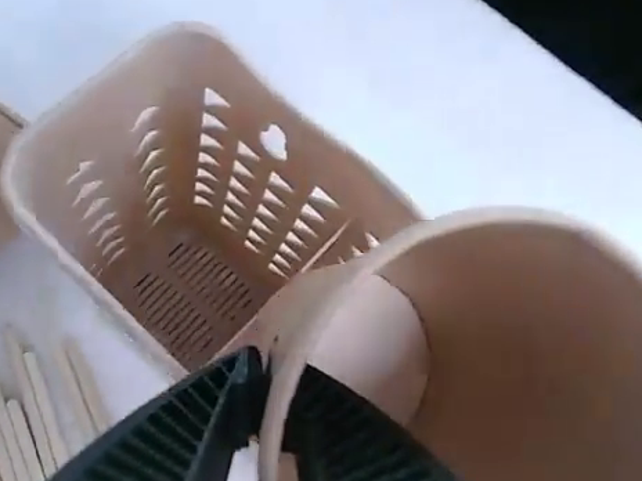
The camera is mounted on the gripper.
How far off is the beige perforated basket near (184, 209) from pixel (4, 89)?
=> Approx. 11.2 centimeters.
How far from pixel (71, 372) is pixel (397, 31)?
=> Approx. 25.5 centimeters.
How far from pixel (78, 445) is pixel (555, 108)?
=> Approx. 31.7 centimeters.
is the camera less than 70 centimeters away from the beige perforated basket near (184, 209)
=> Yes.
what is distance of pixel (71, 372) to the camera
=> Approx. 28.2 centimeters.
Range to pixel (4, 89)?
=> Approx. 30.7 centimeters.
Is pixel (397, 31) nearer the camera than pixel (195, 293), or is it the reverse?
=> Pixel (195, 293).
